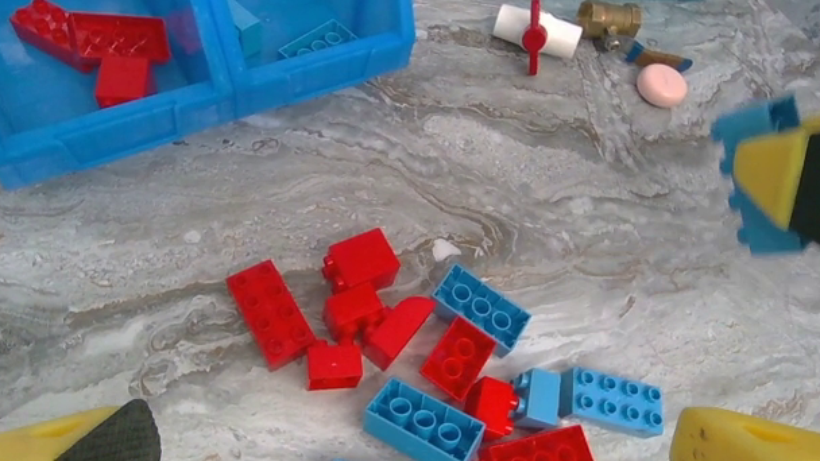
Keeping the bright red rectangular plastic brick at pixel (549, 460) where it is, which way must the red lego at pixel (270, 312) be moved to reach it, right or left?
Options: left | right
right
Will the fingertips stop short of the red lego at pixel (270, 312) if the gripper is pushed forward 48 cm?
Options: No | Yes
No
The red lego at pixel (270, 312) doesn't move. Which direction in the frame, up or down, does the bright red rectangular plastic brick at pixel (549, 460) have to travel to reach it?
Options: up | down
up
